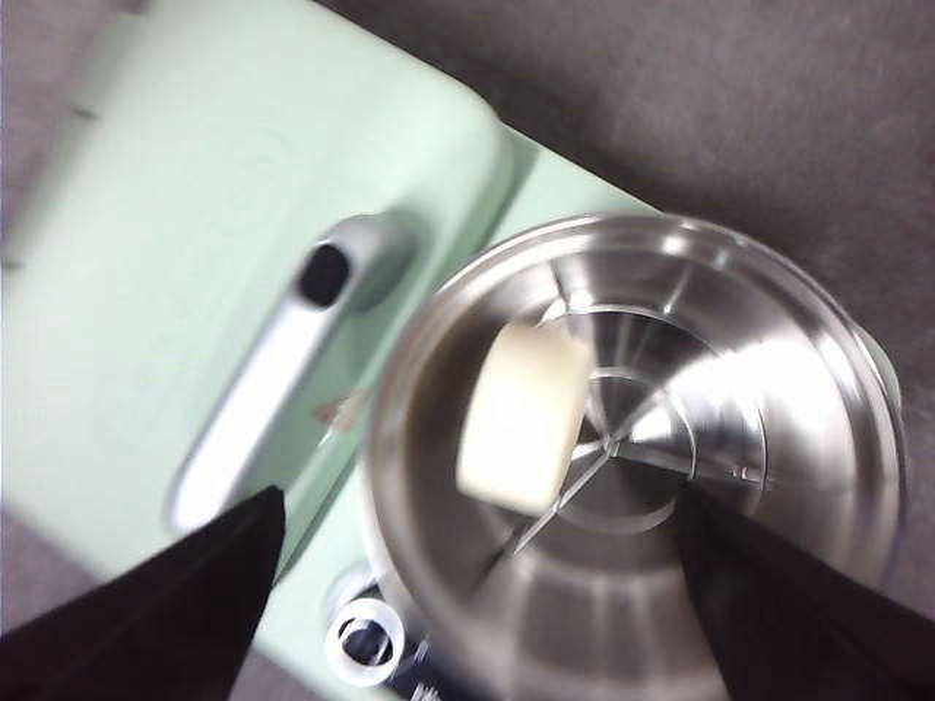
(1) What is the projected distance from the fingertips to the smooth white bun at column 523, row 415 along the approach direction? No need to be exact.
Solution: 8 centimeters
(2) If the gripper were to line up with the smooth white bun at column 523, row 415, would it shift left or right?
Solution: right
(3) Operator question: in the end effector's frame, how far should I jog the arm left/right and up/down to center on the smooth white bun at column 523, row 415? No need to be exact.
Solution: right by 1 centimeter / down by 2 centimeters
